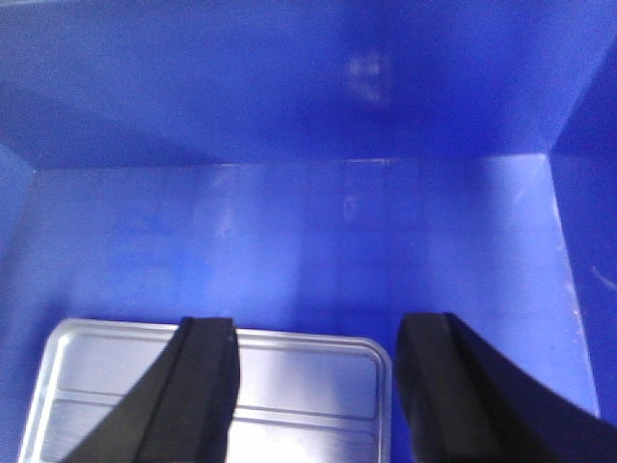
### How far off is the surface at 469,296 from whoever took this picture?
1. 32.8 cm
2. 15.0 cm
1.

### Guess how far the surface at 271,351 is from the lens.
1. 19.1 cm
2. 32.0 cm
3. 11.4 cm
2.

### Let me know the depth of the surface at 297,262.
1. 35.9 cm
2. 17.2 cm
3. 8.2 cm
1.

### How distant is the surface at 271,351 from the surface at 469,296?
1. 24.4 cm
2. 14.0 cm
2.

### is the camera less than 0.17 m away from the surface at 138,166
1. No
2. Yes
1.

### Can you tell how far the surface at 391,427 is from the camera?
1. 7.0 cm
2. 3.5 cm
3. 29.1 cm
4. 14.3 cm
3.

